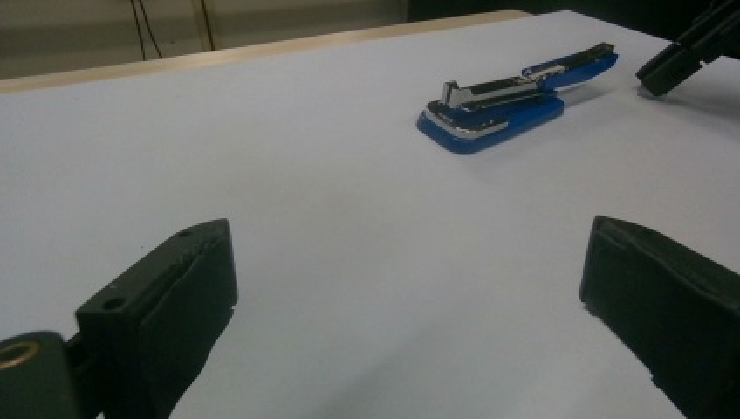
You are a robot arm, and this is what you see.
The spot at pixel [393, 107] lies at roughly 13 in from the camera.
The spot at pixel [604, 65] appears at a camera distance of 14 in.
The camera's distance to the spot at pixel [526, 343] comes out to 6 in.
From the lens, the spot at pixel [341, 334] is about 6 in away.
